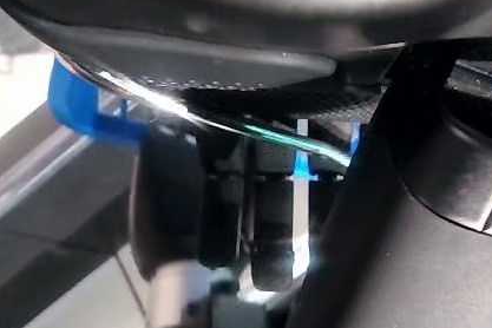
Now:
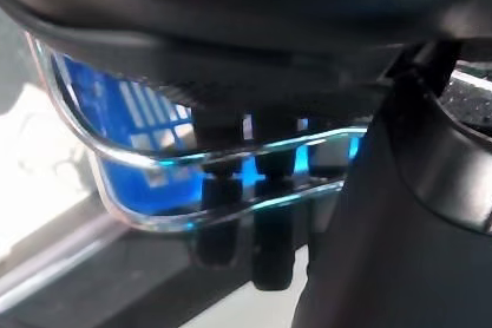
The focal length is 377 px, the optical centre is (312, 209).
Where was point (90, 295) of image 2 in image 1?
[70, 200]
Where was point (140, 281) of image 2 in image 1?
[114, 183]
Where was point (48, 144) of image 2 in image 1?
out of view
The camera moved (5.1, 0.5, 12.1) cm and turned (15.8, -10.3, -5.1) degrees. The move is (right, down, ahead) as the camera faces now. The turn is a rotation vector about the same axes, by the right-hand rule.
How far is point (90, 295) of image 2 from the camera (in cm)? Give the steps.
In image 1: (70, 200)
Lens distortion: small
Without the rotation = (70, 200) rotated by (-15.8, 10.3, 5.1) degrees = (150, 285)
Disparity in x = 150 - 90 = 60 px
Pixels from centre = 150 - 312 = -162 px
Depth = (focal length * move right - pixels from centre * move ahead) / disparity = (377 * 5.1 - (-162) * 12.1) / 60 = (1922.7 - (-1960.2)) / 60 = 3882.9 / 60 = 64.7 cm
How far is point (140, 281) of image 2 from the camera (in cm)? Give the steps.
In image 1: (114, 183)
Lens distortion: small
Without the rotation = (114, 183) rotated by (-15.8, 10.3, 5.1) degrees = (190, 273)
Disparity in x = 190 - 140 = 50 px
Pixels from centre = 190 - 312 = -122 px
Depth = (focal length * move right - pixels from centre * move ahead) / disparity = (377 * 5.1 - (-122) * 12.1) / 50 = (1922.7 - (-1476.2)) / 50 = 3398.9 / 50 = 68.0 cm
